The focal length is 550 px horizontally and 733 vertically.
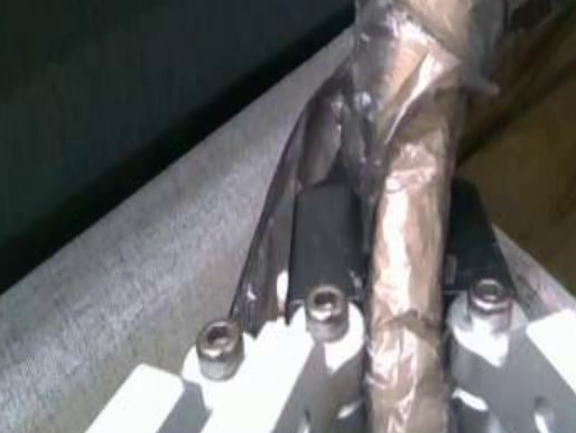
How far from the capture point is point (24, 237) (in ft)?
0.910

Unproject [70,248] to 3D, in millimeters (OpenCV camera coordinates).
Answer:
(-110, 12, 294)

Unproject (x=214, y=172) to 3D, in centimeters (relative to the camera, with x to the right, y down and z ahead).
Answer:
(-3.9, -1.9, 30.8)

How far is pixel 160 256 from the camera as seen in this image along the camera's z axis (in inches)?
11.52

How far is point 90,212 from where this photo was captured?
0.295 m

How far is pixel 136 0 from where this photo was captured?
0.807 ft

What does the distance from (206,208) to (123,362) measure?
70mm

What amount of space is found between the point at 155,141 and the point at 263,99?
0.220 ft

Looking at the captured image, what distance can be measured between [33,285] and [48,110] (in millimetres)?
74

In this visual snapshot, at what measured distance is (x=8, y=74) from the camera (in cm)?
23.1

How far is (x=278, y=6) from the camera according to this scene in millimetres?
292

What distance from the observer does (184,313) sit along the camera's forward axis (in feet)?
0.938

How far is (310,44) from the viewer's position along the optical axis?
32.6 centimetres

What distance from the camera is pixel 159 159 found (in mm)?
305

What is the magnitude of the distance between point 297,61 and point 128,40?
10.8 centimetres

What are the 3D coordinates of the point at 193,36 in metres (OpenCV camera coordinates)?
(-0.045, -0.066, 0.272)
